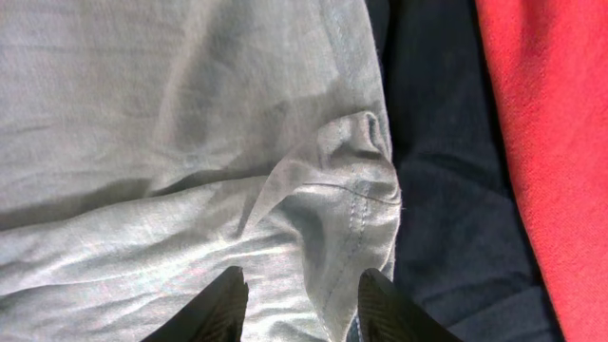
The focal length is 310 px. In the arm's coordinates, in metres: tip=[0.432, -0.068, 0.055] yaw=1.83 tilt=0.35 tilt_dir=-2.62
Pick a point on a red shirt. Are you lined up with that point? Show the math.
Red shirt: at (550, 142)
Where the gripper would land: (310, 238)
Offset right in the image ≈ 0.085 m
Offset up in the image ≈ 0.044 m
Image right, in the arm's axes = (cos(yaw), sin(yaw)) = (cos(1.83), sin(1.83)) = (-0.256, 0.967)
Image up, in the arm's axes = (-sin(yaw), cos(yaw)) = (-0.967, -0.256)
Move = offset right · image right + offset up · image up = 0.085 · (-0.256, 0.967) + 0.044 · (-0.967, -0.256) = (-0.064, 0.071) m
Goal = tip + move = (0.432, -0.068) + (-0.064, 0.071) = (0.368, 0.003) m
Length of the move = √((-0.064)² + 0.071²) = 0.096 m
Lined up (within 0.02 m)? 0.096 ≥ 0.02, so no
